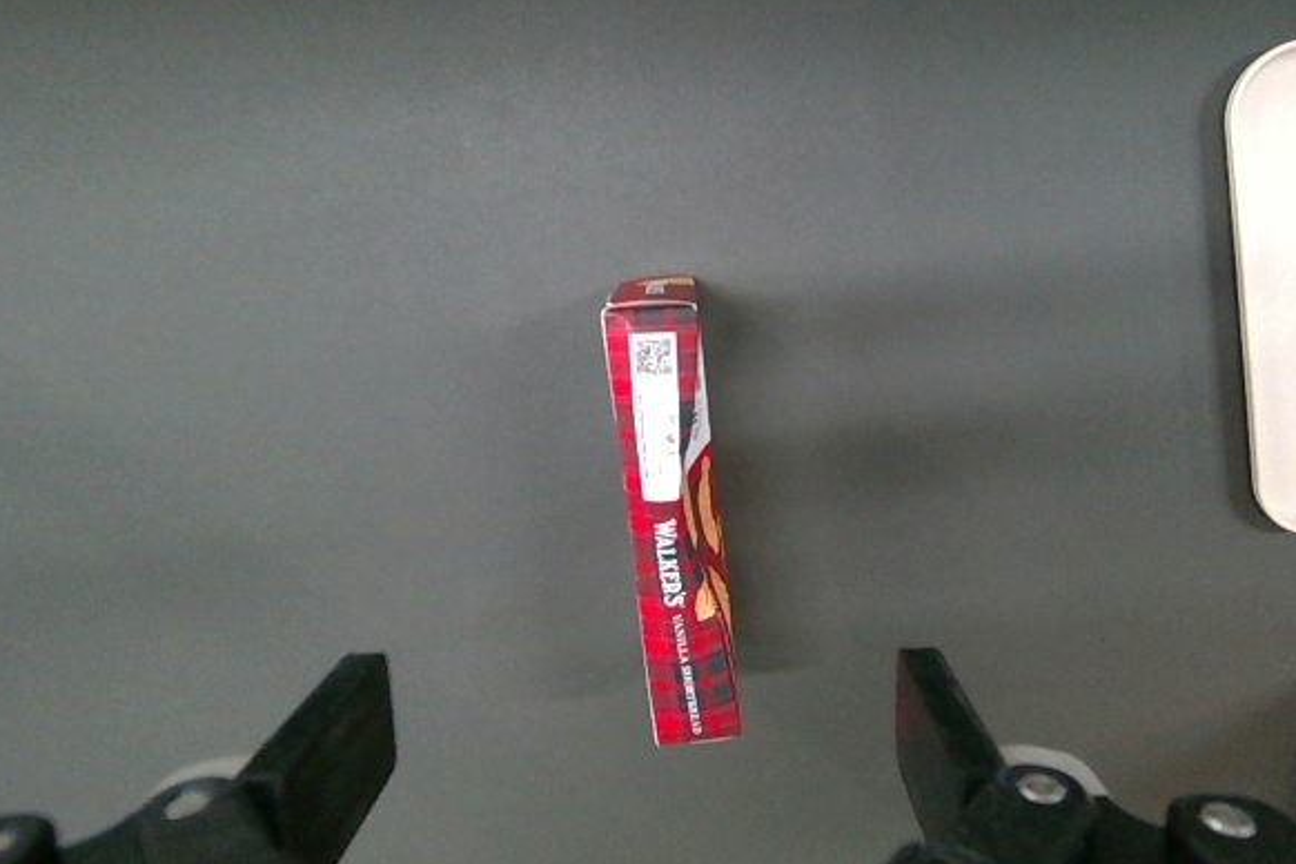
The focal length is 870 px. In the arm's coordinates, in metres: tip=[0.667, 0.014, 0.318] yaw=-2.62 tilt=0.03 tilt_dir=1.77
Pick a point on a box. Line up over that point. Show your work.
Box: at (653, 312)
Where the gripper would land: (674, 406)
Error right in the image ≈ -0.009 m
Error up in the image ≈ 0.039 m
Image right, in the arm's axes = (cos(yaw), sin(yaw)) = (cos(-2.62), sin(-2.62)) = (-0.867, -0.498)
Image up, in the arm's axes = (-sin(yaw), cos(yaw)) = (0.498, -0.867)
Move = error right × image right + error up × image up = -0.009 × (-0.867, -0.498) + 0.039 × (0.498, -0.867) = (0.027, -0.029) m
Target = tip + move = (0.667, 0.014) + (0.027, -0.029) = (0.694, -0.015) m
Distance to move = √(0.027² + (-0.029)²) = 0.040 m
Lined up already (within 0.02 m)? 0.040 ≥ 0.02, so no
